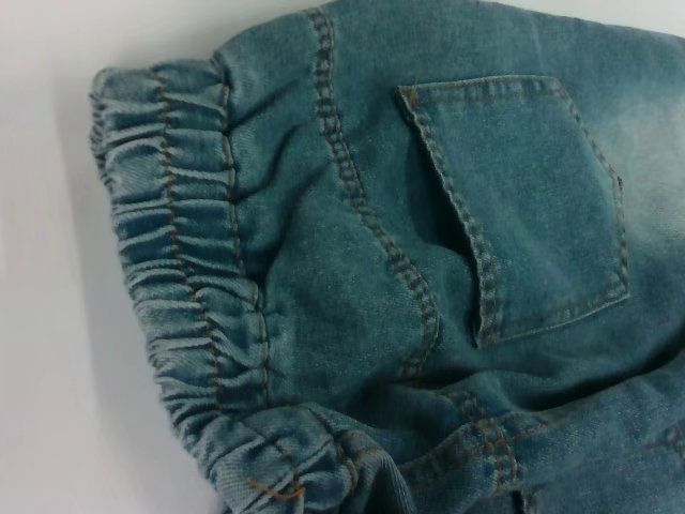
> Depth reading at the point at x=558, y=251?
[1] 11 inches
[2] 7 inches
1
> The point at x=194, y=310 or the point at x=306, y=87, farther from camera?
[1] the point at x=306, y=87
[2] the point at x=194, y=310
1
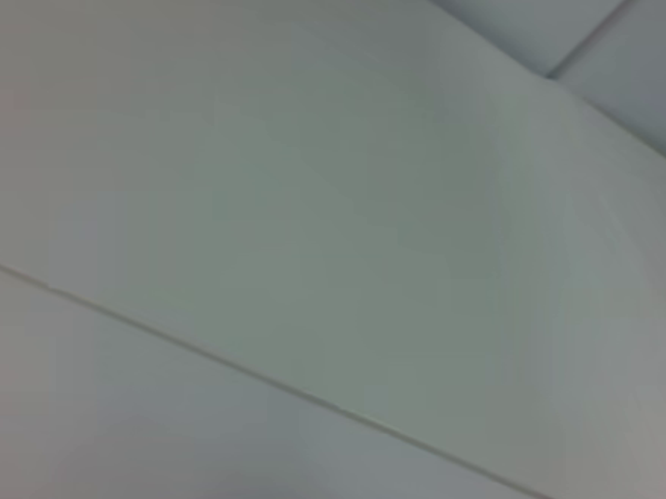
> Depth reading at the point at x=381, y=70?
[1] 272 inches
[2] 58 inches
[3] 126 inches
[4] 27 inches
4
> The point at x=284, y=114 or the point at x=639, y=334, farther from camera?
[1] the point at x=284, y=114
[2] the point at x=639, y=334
2
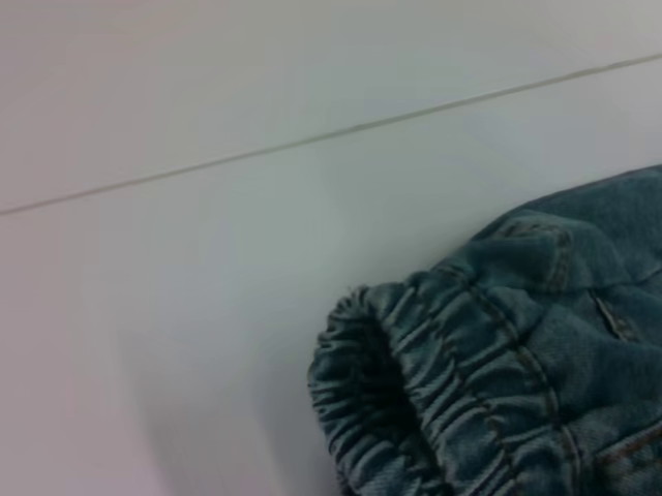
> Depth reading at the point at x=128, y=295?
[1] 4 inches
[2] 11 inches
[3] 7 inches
2
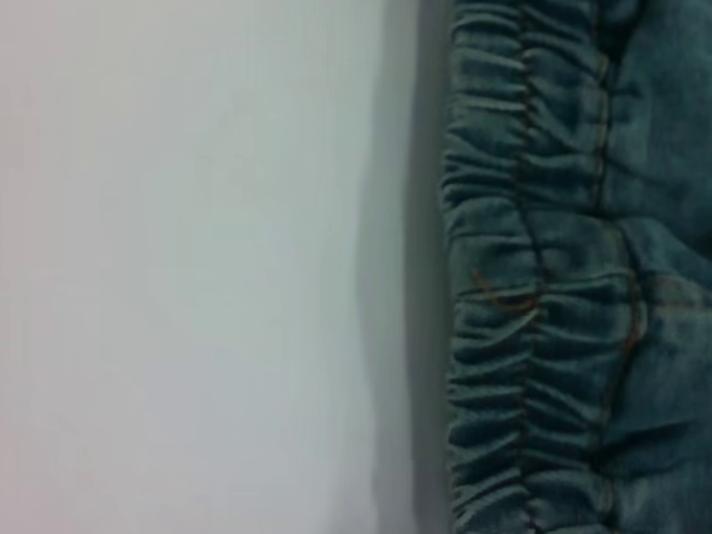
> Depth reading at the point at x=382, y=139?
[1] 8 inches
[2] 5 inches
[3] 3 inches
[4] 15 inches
1
